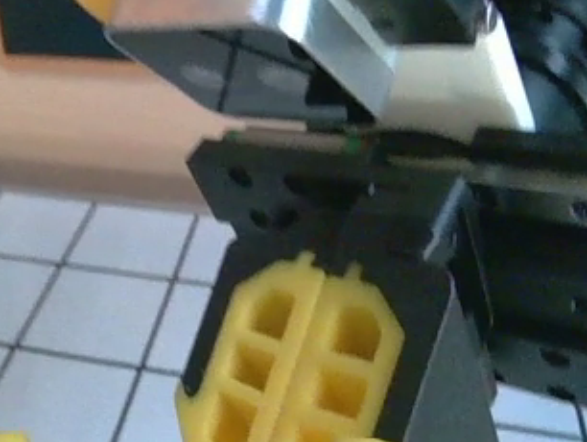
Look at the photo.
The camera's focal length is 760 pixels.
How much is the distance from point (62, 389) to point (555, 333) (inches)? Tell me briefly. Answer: Around 16.7in, point to point.
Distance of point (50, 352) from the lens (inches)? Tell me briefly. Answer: Estimated at 21.8in.
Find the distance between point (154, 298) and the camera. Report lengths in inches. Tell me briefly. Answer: That's 24.1in.
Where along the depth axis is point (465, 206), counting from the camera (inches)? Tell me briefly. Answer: 6.3in from the camera.
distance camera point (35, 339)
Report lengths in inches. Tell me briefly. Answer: It's 22.3in away.
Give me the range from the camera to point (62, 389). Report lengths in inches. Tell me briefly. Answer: It's roughly 20.8in from the lens.
